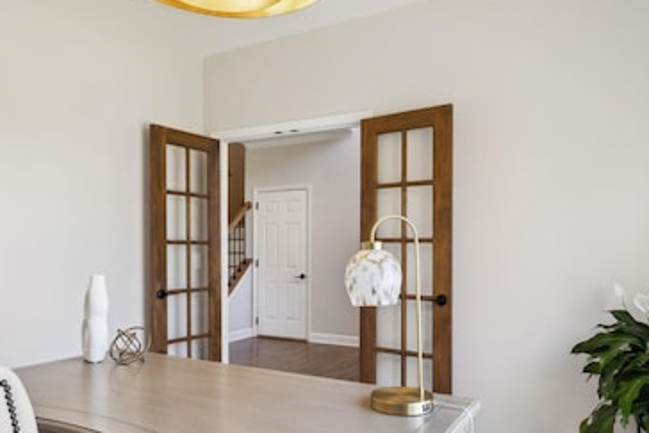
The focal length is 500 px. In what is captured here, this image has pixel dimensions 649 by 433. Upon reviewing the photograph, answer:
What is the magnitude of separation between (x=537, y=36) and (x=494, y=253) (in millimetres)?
1279

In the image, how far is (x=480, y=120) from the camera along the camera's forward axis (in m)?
3.10

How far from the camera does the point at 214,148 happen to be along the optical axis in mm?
4177

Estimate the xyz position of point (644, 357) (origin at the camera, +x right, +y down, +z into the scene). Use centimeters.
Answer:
(135, 60, 205)

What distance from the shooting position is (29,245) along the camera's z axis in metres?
2.91

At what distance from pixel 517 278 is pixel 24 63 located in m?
3.11

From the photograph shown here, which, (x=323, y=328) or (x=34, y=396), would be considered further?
(x=323, y=328)

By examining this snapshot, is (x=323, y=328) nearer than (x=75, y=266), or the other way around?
(x=75, y=266)

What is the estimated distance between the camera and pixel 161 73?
12.7 ft

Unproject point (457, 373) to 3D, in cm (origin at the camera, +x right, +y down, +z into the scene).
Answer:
(82, 98, 302)

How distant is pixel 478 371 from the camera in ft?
9.74

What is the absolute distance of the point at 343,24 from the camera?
363cm

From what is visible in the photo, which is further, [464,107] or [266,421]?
[464,107]

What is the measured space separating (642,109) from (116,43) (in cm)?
325

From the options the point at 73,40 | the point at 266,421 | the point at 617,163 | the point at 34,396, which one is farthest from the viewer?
the point at 73,40

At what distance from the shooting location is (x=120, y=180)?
3510 mm

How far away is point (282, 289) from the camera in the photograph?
708 cm

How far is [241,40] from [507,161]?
88.3 inches

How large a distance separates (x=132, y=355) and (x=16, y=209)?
1.45 m

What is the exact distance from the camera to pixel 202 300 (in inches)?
160

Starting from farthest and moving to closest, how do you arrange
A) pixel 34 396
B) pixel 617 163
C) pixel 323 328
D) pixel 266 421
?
pixel 323 328, pixel 617 163, pixel 34 396, pixel 266 421

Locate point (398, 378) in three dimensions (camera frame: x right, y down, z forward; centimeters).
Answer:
(49, 108, 322)

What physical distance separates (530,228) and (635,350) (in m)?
0.92
